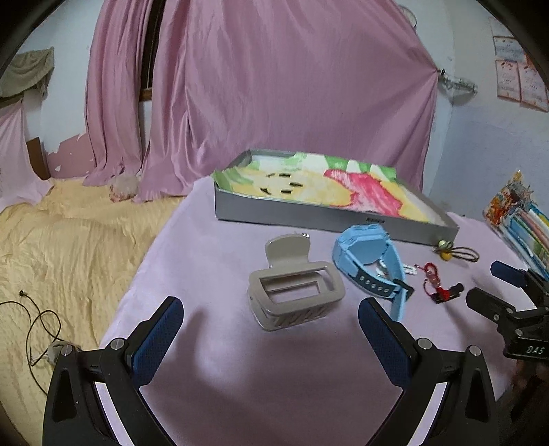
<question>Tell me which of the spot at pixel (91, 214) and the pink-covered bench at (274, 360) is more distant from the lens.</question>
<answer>The more distant is the spot at pixel (91, 214).</answer>
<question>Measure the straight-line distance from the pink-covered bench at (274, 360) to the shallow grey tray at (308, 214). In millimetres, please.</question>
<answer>About 151 mm apart.</answer>
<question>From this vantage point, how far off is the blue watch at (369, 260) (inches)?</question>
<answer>7.4 in, roughly.</answer>
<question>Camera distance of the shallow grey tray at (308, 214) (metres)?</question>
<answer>It's roughly 0.221 m from the lens.</answer>
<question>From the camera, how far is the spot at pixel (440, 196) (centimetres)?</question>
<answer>Depth: 110.4 cm.</answer>
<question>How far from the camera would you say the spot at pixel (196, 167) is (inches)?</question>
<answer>Approximately 31.0 in.</answer>
